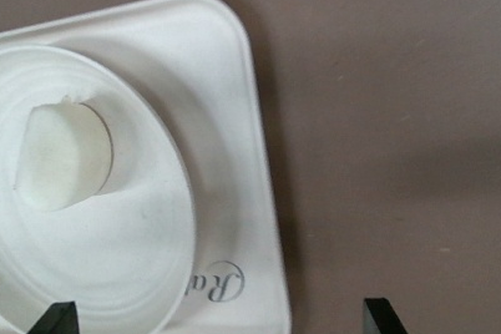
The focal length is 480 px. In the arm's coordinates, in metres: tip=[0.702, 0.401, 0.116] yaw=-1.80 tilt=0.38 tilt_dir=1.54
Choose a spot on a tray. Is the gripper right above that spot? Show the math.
Tray: pixel (224, 81)
Spot straight below the gripper: (305, 204)
Offset right in the image ≈ -0.043 m
Offset up in the image ≈ 0.067 m
Image right, in the arm's axes = (cos(yaw), sin(yaw)) = (cos(-1.80), sin(-1.80)) = (-0.227, -0.974)
Image up, in the arm's axes = (-sin(yaw), cos(yaw)) = (0.974, -0.227)
Move = offset right × image right + offset up × image up = -0.043 × (-0.227, -0.974) + 0.067 × (0.974, -0.227) = (0.075, 0.027) m
Goal = tip + move = (0.702, 0.401) + (0.075, 0.027) = (0.777, 0.428) m
Distance to move = √(0.075² + 0.027²) = 0.080 m
Lined up (within 0.02 m)? 0.080 ≥ 0.02, so no
